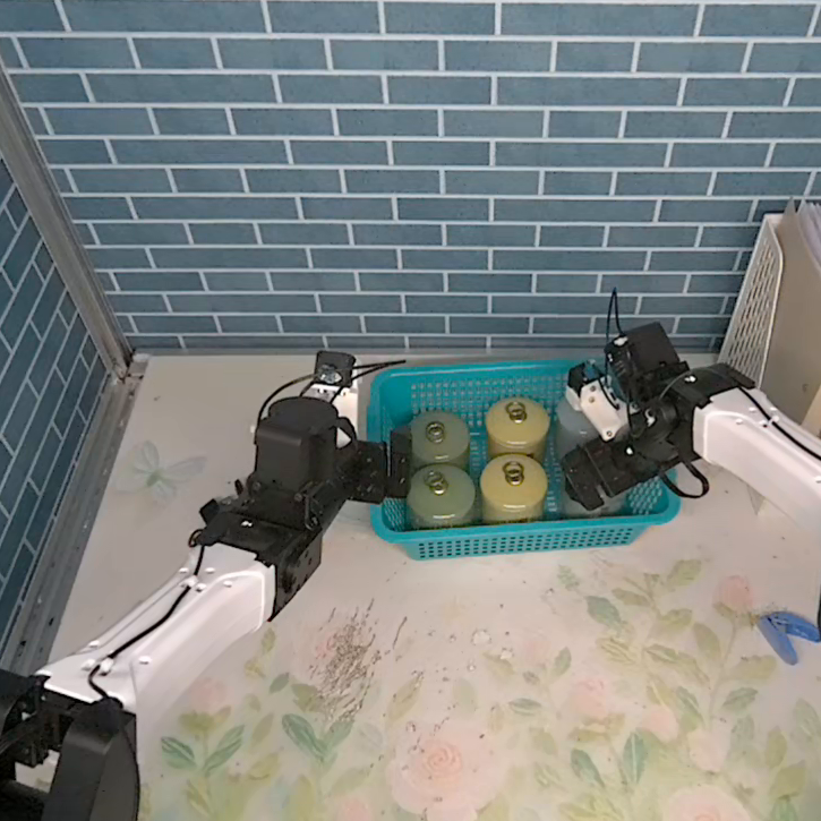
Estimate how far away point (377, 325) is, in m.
1.248
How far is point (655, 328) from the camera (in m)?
0.820
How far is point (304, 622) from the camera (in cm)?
96.3
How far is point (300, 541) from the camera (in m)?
0.656
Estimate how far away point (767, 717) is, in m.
0.895
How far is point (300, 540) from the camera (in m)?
0.656
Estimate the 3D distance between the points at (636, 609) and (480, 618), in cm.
18.4
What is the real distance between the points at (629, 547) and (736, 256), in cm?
43.9
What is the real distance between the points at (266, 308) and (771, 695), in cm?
84.1
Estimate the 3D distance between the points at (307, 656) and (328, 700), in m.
0.060
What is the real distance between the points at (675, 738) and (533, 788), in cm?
15.9
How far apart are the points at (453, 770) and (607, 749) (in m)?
0.162
